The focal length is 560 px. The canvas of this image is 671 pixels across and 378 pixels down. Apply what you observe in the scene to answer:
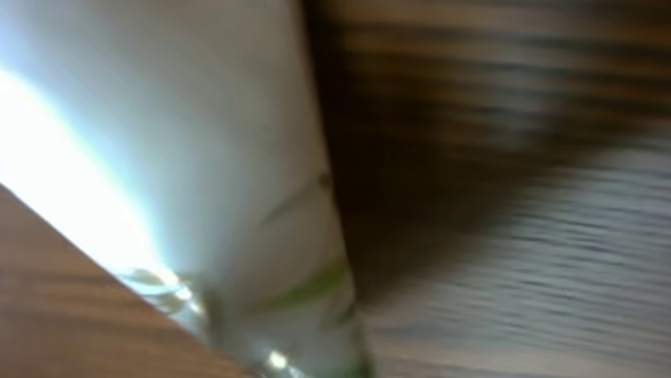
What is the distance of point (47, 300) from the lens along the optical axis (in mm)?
200

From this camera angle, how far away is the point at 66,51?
2.92 inches

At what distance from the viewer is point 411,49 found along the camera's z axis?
3.62 inches

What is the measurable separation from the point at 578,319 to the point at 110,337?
0.158m

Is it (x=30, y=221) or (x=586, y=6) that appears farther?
(x=30, y=221)

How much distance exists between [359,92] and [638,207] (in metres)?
0.051

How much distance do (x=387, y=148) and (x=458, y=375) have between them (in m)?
0.068

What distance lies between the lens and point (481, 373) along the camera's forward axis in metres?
0.135

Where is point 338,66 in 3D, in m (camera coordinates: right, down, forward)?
(0.001, -0.021, 0.099)

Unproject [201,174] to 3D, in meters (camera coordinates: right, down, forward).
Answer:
(-0.018, -0.002, 0.078)

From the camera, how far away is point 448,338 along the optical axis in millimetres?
132

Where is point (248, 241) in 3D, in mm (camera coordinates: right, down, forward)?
(-13, 8, 82)

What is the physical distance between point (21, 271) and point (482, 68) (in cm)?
17.4

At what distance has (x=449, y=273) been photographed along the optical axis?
11.9 centimetres

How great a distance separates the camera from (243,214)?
81mm

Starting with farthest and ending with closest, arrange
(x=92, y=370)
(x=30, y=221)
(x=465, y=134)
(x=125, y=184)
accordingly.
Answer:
(x=92, y=370) > (x=30, y=221) > (x=465, y=134) > (x=125, y=184)

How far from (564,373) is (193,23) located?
0.107m

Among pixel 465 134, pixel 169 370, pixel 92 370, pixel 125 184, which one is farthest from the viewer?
pixel 92 370

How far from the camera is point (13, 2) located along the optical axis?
0.073 meters

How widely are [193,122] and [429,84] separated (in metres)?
0.040

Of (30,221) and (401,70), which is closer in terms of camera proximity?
(401,70)

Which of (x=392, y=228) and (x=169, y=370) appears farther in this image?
(x=169, y=370)

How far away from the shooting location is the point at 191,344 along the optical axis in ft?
0.589
